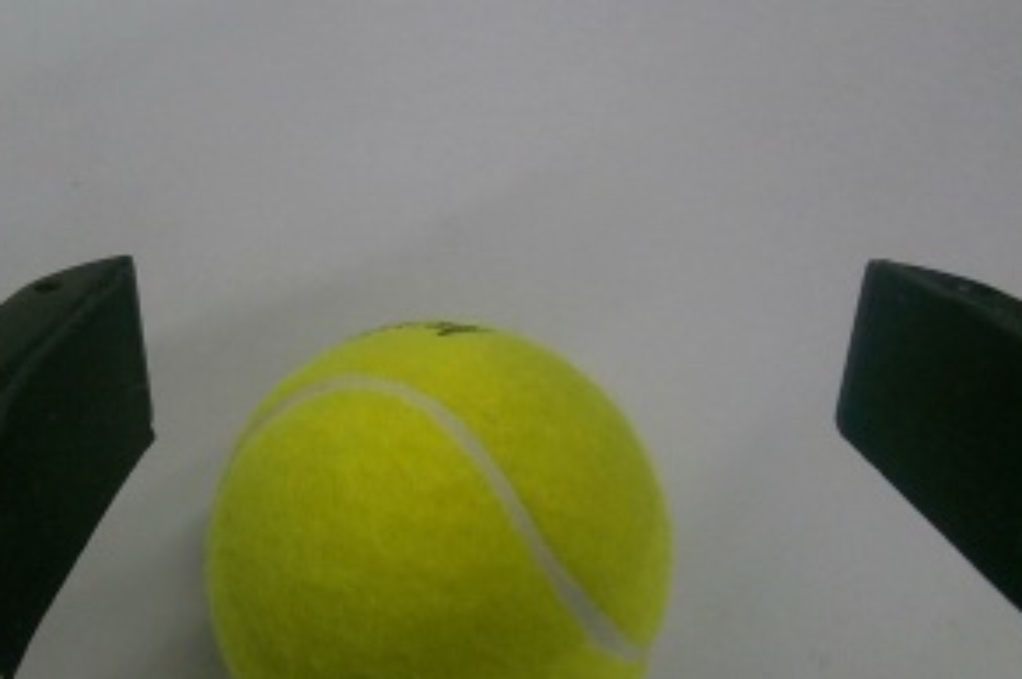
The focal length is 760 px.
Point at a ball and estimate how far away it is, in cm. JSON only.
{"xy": [442, 519], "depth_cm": 8.8}
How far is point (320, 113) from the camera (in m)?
0.189
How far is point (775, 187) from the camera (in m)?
0.212
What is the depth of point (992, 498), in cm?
7.8
